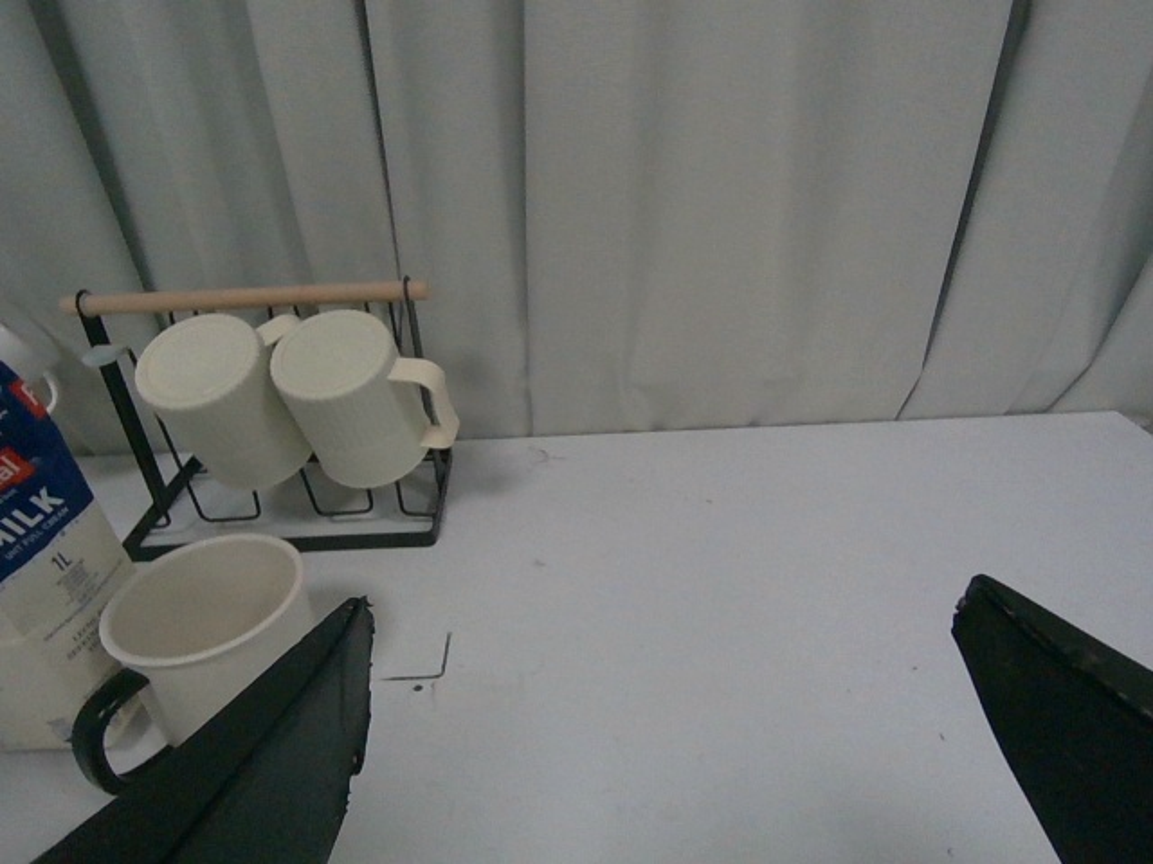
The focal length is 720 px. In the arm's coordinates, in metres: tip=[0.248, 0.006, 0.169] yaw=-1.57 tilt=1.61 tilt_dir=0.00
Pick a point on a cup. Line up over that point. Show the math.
Cup: pixel (346, 386)
Going straight down, the gripper lands: below the picture
Gap right in the picture ~ -0.146 m
Gap up in the picture ~ 0.309 m
Picture right, in the arm's axes = (cos(yaw), sin(yaw)) = (cos(-1.57), sin(-1.57)) = (0.001, -1.000)
Picture up, in the arm's axes = (-sin(yaw), cos(yaw)) = (1.000, 0.001)
Move = gap right * picture right + gap up * picture up = -0.146 * (0.001, -1.000) + 0.309 * (1.000, 0.001) = (0.309, 0.146) m
Goal = tip + move = (0.248, 0.006) + (0.309, 0.146) = (0.557, 0.152) m
Length of the move = sqrt(0.309**2 + 0.146**2) = 0.342 m
Lined up already (within 0.02 m)? 0.342 >= 0.02, so no
